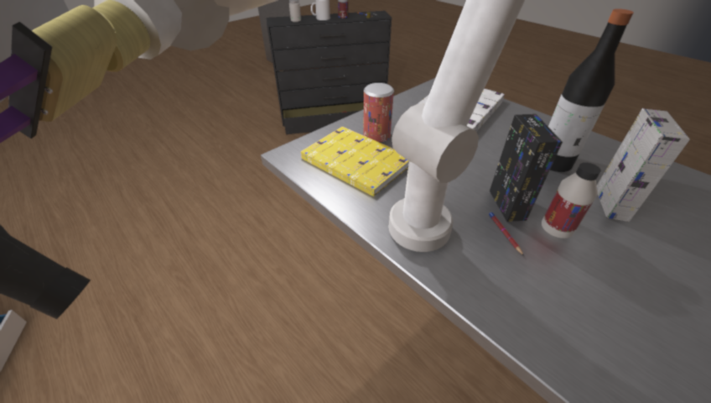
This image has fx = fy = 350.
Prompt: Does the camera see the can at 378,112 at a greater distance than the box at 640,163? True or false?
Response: True

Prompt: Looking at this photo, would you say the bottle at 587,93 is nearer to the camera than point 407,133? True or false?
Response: False

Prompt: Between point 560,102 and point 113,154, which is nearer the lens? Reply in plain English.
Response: When point 113,154 and point 560,102 are compared by distance to the camera, the closer is point 560,102.

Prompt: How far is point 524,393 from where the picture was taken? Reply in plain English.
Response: Point 524,393 sits 1.283 m from the camera.

